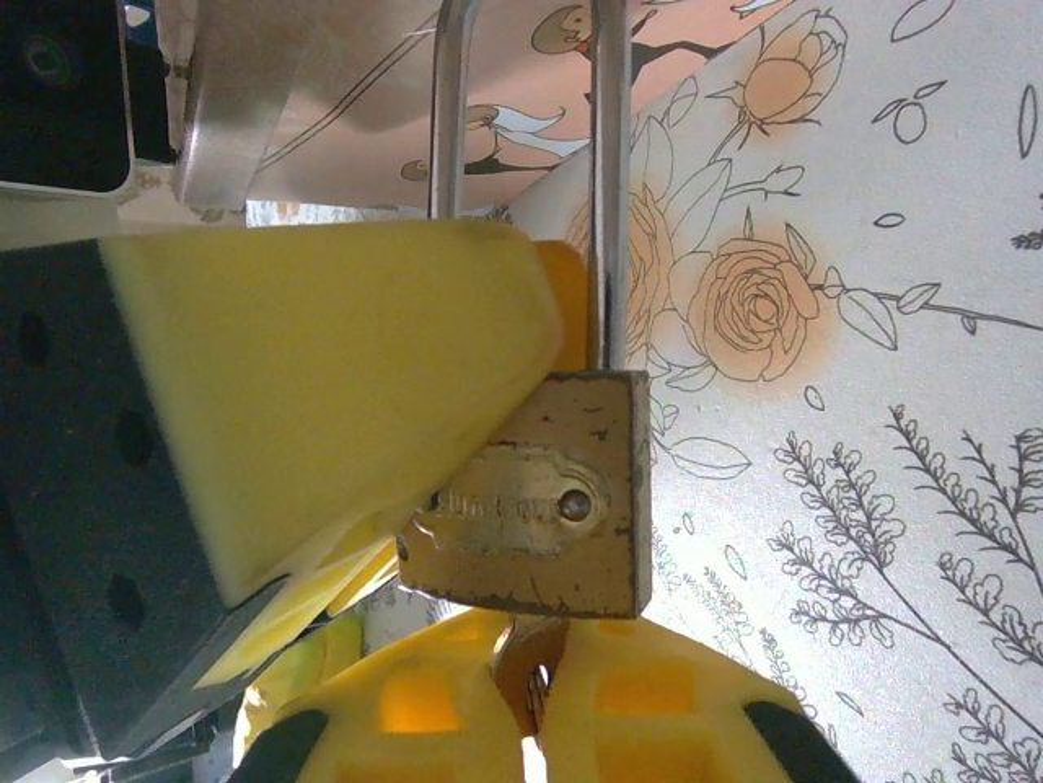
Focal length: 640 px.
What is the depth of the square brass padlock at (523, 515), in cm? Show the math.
Actual size ≈ 2.1 cm
Edges: (523, 402), (523, 612)
Size in the image = 612 − 402 = 210 px
Depth = focal length × actual size / size in the image = 640 × 2.1 / 210 = 6.4 cm
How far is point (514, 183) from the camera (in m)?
0.17
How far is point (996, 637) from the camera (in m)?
0.09
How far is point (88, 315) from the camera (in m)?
0.05
